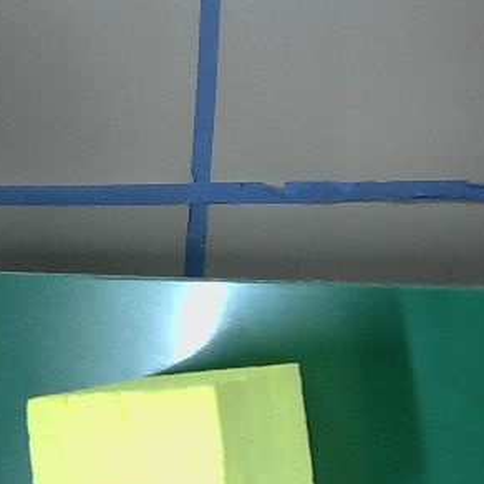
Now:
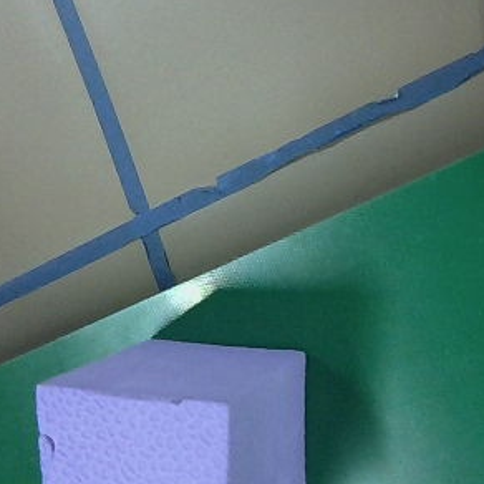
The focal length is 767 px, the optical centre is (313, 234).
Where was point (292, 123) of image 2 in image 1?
[380, 165]
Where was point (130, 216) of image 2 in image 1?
[187, 179]
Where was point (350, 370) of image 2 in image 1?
[345, 435]
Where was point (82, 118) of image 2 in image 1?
[182, 67]
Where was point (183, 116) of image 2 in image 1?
[279, 110]
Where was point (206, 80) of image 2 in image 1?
[316, 87]
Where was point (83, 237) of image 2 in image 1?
[134, 179]
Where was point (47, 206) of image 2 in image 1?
[112, 133]
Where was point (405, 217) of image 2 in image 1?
[461, 319]
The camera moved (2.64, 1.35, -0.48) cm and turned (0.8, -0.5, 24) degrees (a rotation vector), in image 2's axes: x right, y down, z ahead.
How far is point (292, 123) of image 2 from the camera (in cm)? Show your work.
Same point in image 1: (380, 165)
Lens distortion: small
Without the rotation = (380, 165) rotated by (-0.8, 0.5, -24) degrees = (355, 153)
Disparity in x = 355 − 292 = 63 px
Pixels from centre = 355 − 313 = 42 px
Depth = (focal length × move right − pixels from centre × move ahead) ÷ disparity = (767 × 2.64 − 42 × (-0.48)) ÷ 63 = (2024.88 − (-20.16)) ÷ 63 = 2045.04 ÷ 63 = 32.5 cm
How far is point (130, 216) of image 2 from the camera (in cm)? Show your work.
Same point in image 1: (187, 179)
Lens distortion: small
Without the rotation = (187, 179) rotated by (-0.8, 0.5, -24) degrees = (184, 244)
Disparity in x = 184 − 130 = 54 px
Pixels from centre = 184 − 313 = -129 px
Depth = (focal length × move right − pixels from centre × move ahead) ÷ disparity = (767 × 2.64 − (-129) × (-0.48)) ÷ 54 = (2024.88 − 61.92) ÷ 54 = 1962.96 ÷ 54 = 36.4 cm
